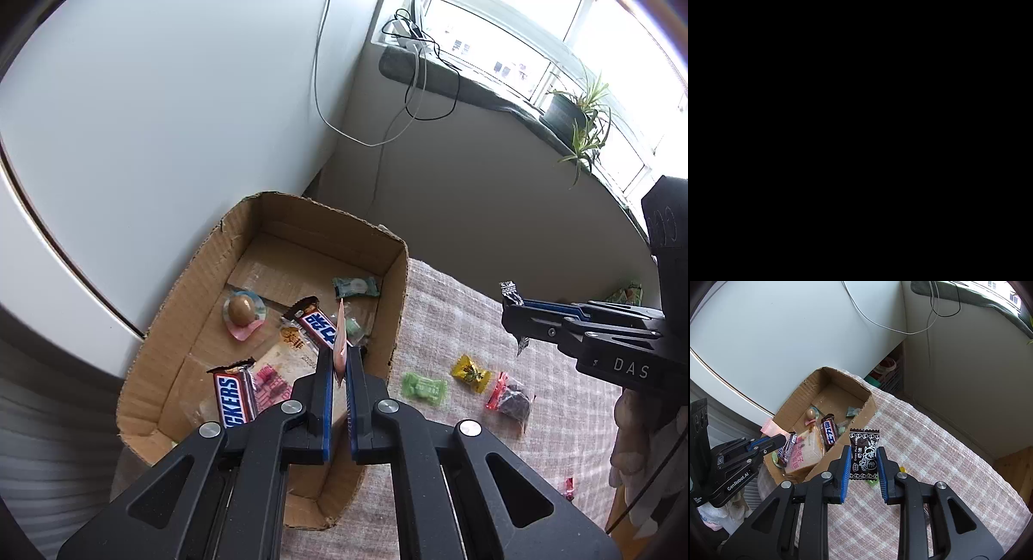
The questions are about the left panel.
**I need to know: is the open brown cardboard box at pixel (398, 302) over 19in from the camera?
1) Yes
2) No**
2

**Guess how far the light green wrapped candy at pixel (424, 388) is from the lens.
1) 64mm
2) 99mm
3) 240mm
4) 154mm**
3

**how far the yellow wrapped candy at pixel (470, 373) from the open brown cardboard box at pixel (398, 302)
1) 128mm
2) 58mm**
1

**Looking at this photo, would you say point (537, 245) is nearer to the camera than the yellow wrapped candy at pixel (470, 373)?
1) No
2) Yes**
1

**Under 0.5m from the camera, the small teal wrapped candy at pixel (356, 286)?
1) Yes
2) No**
1

